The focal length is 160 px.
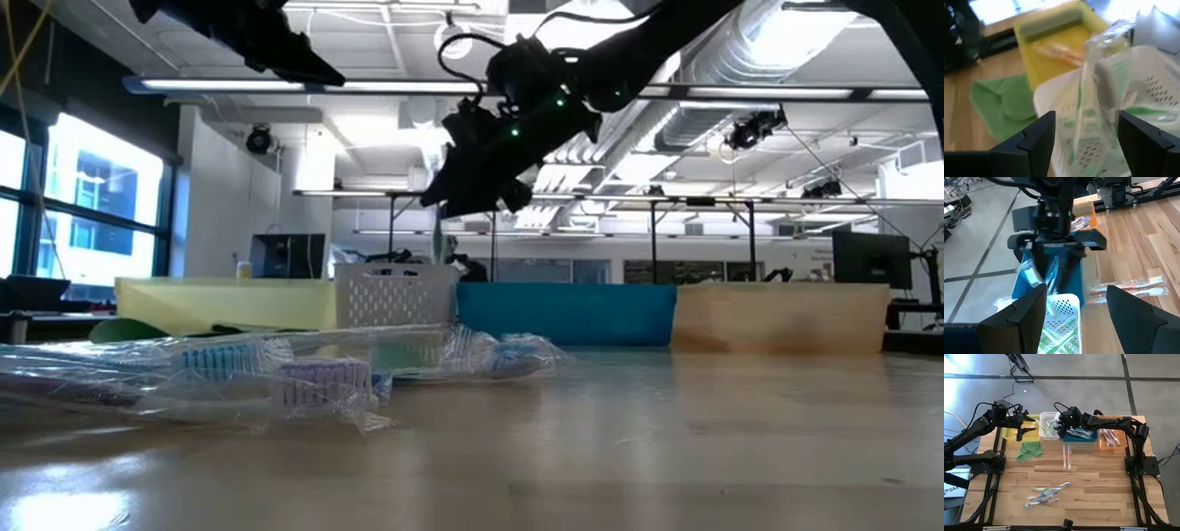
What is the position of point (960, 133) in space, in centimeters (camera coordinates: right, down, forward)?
(-19.3, 8.5, 31.4)

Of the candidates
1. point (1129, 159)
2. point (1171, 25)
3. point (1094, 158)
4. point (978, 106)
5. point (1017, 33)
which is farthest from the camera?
point (1171, 25)

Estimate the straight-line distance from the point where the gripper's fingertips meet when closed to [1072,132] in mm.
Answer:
129

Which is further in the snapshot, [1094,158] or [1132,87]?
[1132,87]

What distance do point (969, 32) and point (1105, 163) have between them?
1.659 ft

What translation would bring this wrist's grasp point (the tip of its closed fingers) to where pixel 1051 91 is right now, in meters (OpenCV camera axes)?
(-0.033, -0.014, 0.124)

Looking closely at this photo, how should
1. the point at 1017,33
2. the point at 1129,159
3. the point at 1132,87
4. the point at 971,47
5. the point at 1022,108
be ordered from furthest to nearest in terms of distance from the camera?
the point at 971,47, the point at 1017,33, the point at 1022,108, the point at 1132,87, the point at 1129,159

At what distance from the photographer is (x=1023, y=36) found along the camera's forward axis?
423 millimetres

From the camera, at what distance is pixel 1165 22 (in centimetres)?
166.8

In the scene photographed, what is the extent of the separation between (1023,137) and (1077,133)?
16.3cm

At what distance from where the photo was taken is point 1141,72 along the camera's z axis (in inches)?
10.32

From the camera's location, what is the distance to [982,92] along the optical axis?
36.1 centimetres

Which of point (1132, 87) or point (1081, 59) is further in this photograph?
point (1081, 59)

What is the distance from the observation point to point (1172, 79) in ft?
0.664

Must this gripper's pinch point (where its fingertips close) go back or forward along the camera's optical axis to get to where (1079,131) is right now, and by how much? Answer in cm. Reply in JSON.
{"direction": "forward", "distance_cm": 11.4}

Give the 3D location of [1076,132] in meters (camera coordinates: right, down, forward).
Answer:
(0.021, 0.062, 0.222)

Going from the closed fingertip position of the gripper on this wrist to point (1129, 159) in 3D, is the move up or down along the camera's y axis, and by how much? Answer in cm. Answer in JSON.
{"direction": "down", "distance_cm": 2.0}

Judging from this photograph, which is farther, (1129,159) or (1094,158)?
(1094,158)

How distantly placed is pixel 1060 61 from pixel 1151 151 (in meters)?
0.324

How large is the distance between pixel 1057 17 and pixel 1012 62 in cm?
17.1

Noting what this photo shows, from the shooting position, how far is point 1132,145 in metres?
0.079

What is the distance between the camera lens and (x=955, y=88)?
394 millimetres

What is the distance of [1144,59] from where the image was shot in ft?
0.794

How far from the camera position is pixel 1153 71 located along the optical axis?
0.240m

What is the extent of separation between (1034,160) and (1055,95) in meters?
0.169

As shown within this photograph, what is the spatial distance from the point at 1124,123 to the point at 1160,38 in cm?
181.6

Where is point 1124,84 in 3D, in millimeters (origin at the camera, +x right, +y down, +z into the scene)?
(112, -7, 276)
